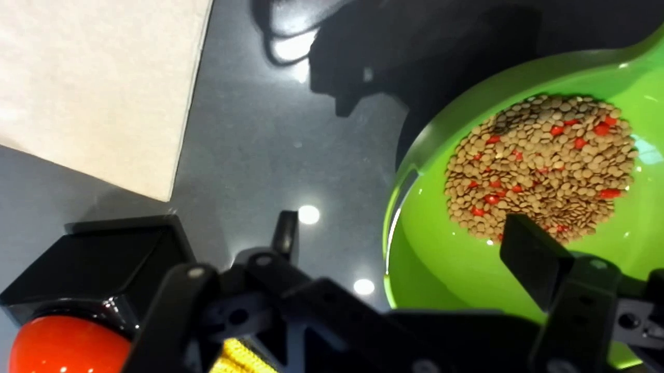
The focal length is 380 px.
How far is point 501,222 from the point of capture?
26.2 cm

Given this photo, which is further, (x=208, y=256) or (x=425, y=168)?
(x=208, y=256)

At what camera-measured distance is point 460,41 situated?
219 millimetres

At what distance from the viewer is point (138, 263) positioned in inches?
10.40

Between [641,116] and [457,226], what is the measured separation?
0.122 metres

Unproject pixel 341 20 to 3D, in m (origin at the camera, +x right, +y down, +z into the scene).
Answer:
(0.005, -0.096, 0.218)

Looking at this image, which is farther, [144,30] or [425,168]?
[144,30]

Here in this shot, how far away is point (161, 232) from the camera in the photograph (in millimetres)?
295

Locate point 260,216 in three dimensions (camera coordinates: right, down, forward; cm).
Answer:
(-5.6, 2.2, 29.4)

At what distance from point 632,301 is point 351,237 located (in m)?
0.200

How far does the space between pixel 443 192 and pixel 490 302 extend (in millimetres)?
86

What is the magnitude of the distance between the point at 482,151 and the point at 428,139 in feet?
0.260

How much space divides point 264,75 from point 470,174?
0.146 meters

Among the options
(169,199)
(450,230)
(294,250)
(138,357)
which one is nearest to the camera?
(138,357)

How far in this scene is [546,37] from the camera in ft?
0.705

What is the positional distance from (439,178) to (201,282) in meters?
0.184

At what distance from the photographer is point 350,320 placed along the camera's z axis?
0.084 meters

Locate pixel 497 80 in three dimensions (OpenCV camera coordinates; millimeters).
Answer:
(75, -49, 174)

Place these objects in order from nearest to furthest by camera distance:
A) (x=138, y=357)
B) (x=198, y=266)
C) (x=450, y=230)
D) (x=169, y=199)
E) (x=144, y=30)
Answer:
(x=138, y=357), (x=198, y=266), (x=144, y=30), (x=450, y=230), (x=169, y=199)

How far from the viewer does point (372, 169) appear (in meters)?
0.266

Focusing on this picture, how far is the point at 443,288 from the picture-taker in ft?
0.847

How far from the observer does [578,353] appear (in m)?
0.073

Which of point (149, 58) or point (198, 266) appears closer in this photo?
point (198, 266)
